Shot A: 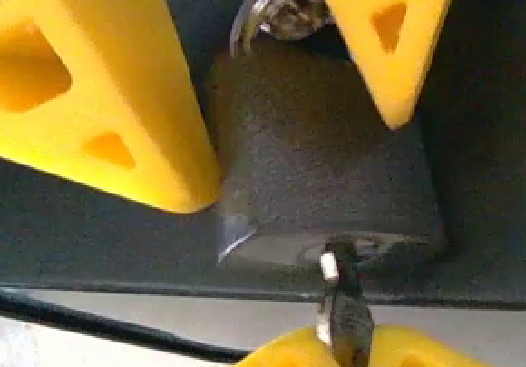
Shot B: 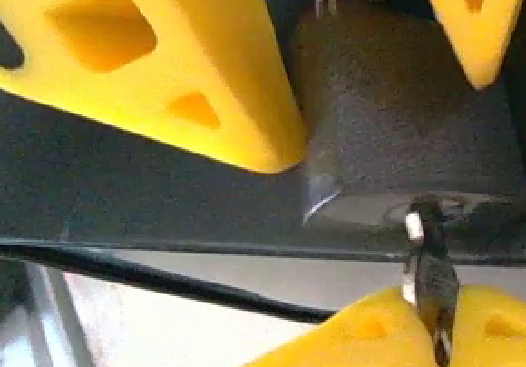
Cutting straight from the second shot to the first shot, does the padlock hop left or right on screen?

Left

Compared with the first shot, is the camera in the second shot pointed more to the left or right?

Left

